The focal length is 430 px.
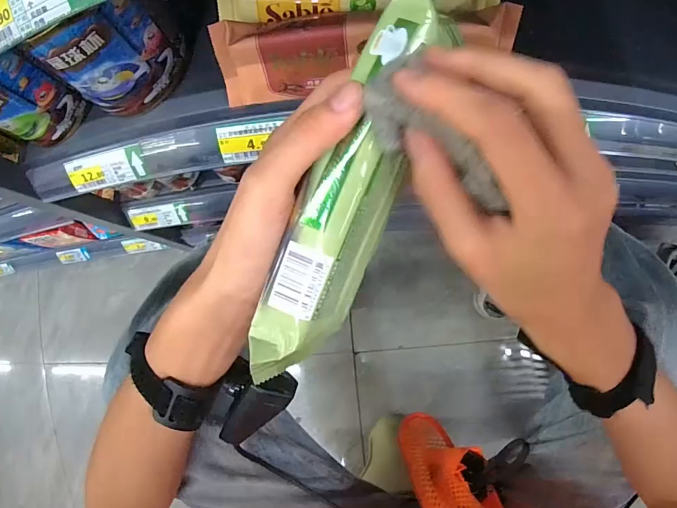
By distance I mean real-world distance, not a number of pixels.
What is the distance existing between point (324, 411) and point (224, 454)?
1.608 feet

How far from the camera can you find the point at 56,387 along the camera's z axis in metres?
0.79

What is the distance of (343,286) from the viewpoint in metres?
0.21

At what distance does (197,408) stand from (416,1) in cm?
24.3

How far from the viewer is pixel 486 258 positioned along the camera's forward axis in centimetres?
17.8

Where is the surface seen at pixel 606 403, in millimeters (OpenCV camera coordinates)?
(161, 89, 209)

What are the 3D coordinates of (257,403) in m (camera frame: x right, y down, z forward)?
(-0.053, 0.092, 0.252)

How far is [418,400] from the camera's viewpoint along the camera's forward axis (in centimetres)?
76.1

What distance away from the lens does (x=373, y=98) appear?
160 millimetres

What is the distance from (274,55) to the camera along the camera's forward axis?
261 mm

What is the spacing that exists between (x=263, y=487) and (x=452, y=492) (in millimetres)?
186

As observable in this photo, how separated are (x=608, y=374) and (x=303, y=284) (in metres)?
0.18

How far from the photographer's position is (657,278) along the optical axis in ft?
0.99

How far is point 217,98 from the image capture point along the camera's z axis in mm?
321

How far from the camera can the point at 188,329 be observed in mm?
212

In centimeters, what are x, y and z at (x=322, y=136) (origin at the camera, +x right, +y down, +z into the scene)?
(-0.8, -4.9, 17.3)
